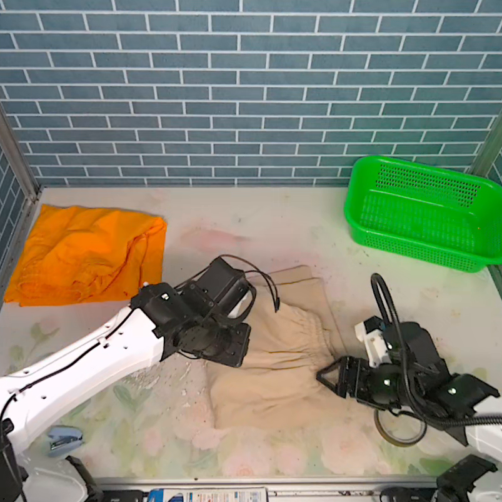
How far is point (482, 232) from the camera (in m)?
1.149
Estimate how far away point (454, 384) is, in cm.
63.3
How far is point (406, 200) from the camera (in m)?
1.222
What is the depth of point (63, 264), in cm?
104.0
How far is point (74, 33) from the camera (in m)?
0.957
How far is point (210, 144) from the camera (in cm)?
118.0
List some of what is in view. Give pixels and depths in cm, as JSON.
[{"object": "green plastic basket", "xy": [444, 218], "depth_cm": 118.0}]
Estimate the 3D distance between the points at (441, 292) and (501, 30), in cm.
56.7
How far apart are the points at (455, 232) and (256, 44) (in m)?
0.666
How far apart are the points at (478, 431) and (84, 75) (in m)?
0.985
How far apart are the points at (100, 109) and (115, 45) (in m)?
0.177
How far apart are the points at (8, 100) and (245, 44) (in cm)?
57.2
